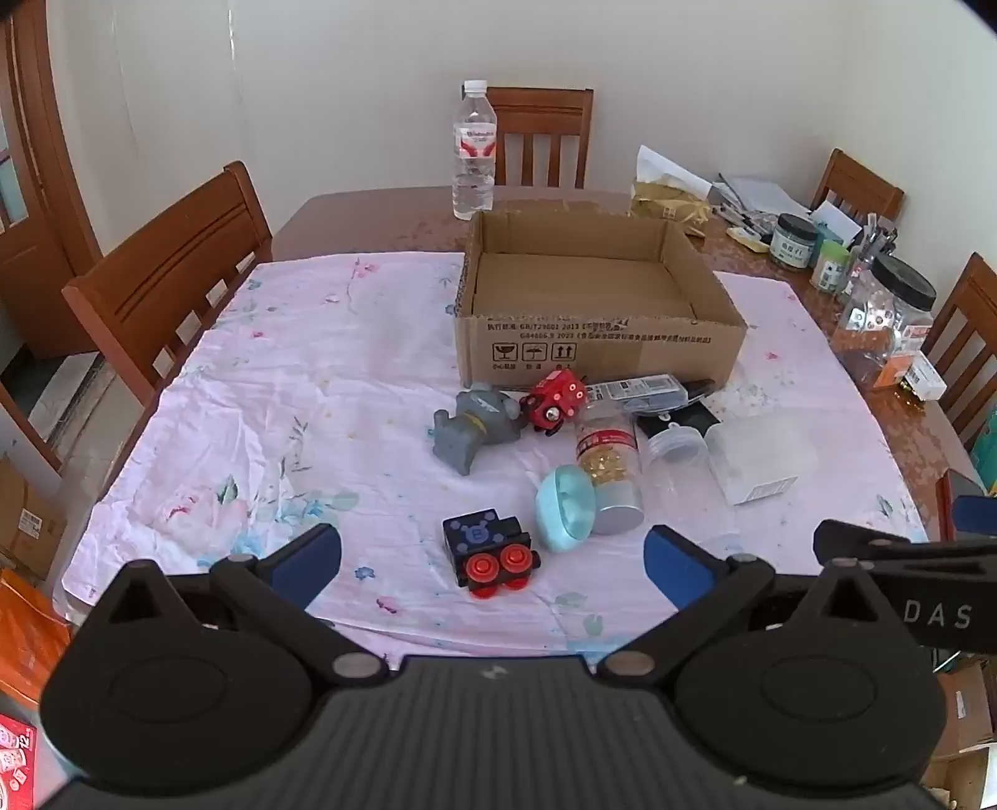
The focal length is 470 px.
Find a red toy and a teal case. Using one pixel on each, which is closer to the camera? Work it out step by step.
Red toy: at (555, 399), depth ≈ 34.2 cm
Teal case: at (564, 508), depth ≈ 28.6 cm
Depths: 28.6 < 34.2
Answer: teal case
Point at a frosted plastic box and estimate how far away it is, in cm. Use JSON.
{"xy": [764, 458], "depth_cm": 31.3}
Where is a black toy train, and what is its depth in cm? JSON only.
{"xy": [490, 549], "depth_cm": 27.8}
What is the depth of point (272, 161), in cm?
127.6
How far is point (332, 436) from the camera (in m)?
0.369
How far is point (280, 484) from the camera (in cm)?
33.1
